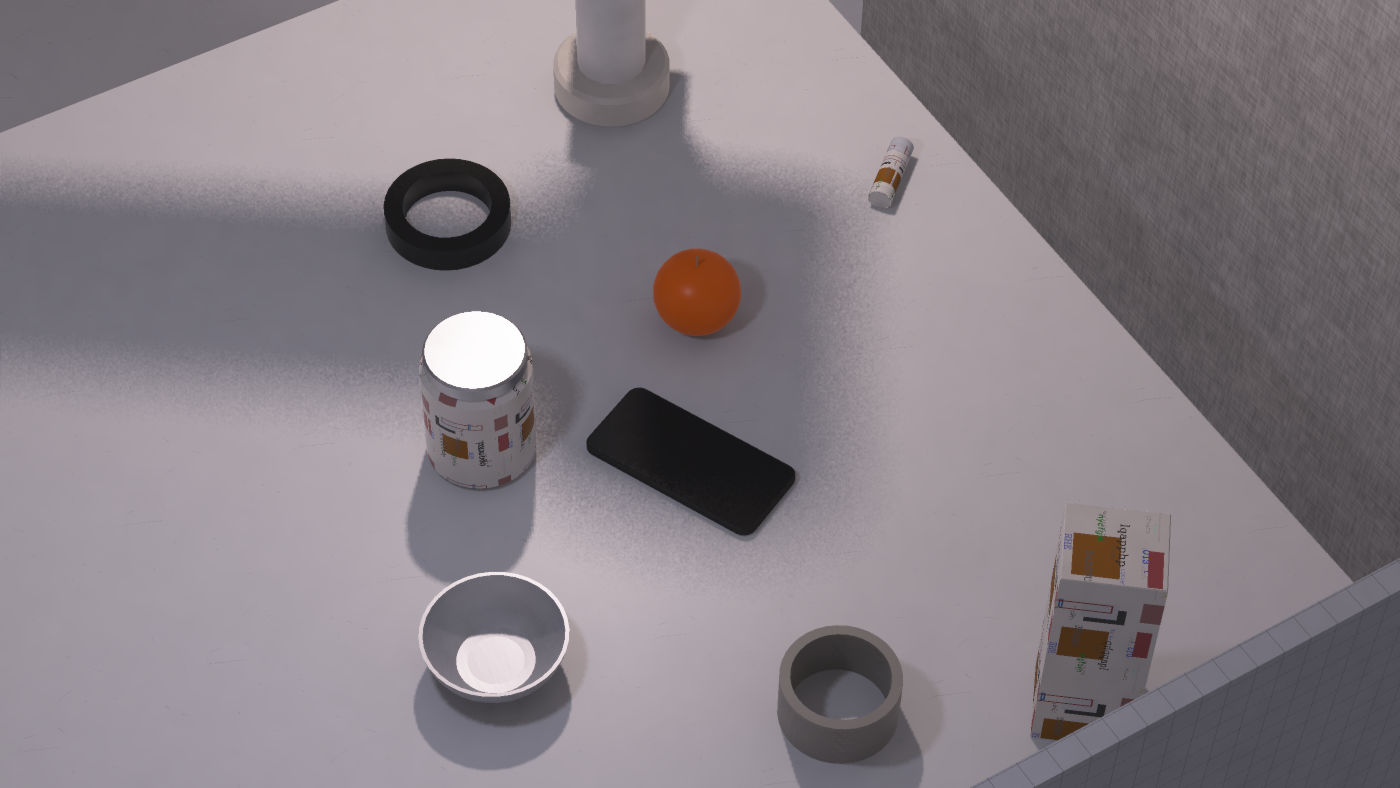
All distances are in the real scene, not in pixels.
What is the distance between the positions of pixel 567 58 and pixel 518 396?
1.464 feet

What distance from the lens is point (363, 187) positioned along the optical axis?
254.7 centimetres

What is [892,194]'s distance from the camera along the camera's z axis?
2.53m

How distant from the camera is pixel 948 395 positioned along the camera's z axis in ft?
7.90

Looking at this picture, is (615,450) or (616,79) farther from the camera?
(616,79)

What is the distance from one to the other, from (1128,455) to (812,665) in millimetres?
339

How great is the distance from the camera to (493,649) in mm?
2241

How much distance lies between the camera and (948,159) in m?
2.58

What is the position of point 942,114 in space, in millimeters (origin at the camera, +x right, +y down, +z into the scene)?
(255, -294, 3079)

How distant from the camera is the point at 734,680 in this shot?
7.321 ft

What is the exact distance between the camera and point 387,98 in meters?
2.62

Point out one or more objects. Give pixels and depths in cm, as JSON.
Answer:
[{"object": "bowl", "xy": [494, 636], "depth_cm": 224.9}]

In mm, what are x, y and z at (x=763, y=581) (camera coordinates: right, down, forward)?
(50, 147, 2290)

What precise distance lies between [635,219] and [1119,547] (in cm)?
63.9

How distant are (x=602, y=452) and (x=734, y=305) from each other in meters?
0.17

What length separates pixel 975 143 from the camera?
9.971 feet

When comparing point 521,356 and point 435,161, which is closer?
point 521,356
